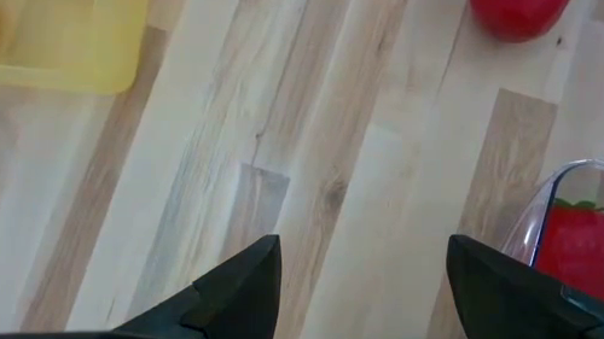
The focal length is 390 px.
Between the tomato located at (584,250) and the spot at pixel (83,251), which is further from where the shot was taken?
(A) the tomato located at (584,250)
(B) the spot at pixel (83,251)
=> B
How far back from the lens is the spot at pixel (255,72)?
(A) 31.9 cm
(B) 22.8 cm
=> A
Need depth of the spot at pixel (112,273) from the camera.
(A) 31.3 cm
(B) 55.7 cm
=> A
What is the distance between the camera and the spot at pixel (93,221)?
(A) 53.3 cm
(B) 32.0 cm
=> B
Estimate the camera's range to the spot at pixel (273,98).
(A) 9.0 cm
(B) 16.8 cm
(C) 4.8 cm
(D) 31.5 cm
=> D
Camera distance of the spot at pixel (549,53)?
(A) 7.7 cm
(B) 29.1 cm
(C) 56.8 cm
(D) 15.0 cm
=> B
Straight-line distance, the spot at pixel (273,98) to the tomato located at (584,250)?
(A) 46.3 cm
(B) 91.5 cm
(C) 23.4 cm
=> C
